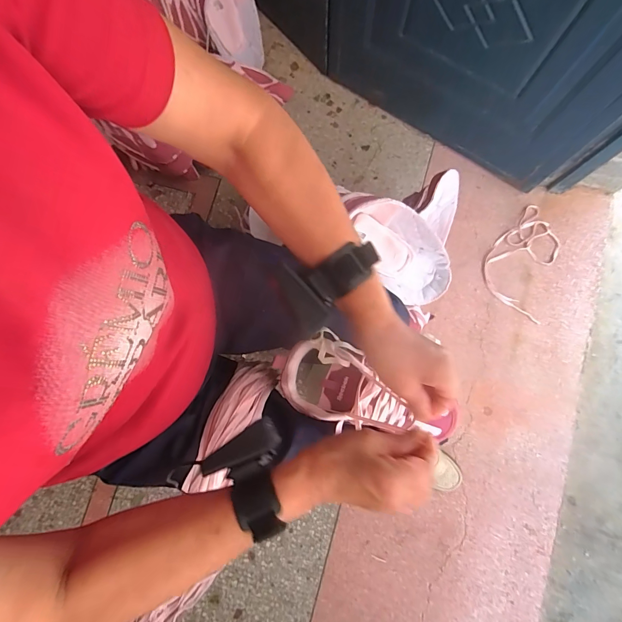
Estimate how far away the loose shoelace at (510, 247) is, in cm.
91.8
